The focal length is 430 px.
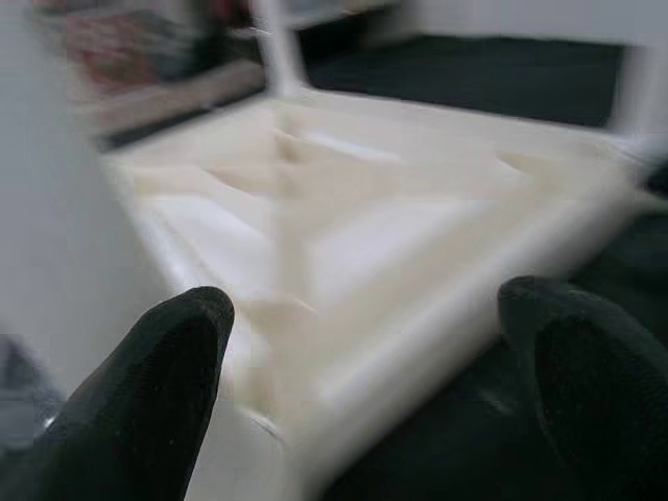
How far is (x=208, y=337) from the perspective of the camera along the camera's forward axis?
0.276 feet

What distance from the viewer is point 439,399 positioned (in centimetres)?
18.5

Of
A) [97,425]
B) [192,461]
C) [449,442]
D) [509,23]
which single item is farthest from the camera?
[509,23]

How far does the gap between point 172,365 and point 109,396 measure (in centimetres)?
1.2

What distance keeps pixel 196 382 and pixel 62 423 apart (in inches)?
0.95

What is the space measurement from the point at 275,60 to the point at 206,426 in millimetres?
573

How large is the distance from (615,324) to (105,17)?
116.0 centimetres

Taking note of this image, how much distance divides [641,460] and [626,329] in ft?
0.062

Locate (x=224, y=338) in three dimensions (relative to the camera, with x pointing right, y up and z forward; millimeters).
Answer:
(-26, -20, 94)

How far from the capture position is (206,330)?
84mm

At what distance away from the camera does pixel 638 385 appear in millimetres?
63

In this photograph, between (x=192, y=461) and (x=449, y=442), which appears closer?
(x=192, y=461)

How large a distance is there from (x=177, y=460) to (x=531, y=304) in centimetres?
7.3

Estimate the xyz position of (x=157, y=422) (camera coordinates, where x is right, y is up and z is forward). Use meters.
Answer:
(-0.029, -0.027, 0.066)

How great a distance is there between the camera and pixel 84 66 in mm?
954

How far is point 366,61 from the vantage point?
82.1 centimetres

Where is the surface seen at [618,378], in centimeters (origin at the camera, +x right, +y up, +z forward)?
(4.3, -2.0, 6.6)

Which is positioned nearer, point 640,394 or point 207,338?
point 640,394

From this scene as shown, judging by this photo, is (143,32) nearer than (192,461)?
No

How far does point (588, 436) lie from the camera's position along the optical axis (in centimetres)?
7.3

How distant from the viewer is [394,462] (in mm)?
172

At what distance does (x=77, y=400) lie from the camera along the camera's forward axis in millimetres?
61

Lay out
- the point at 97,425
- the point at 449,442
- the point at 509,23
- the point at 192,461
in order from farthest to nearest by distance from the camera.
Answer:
the point at 509,23, the point at 449,442, the point at 192,461, the point at 97,425
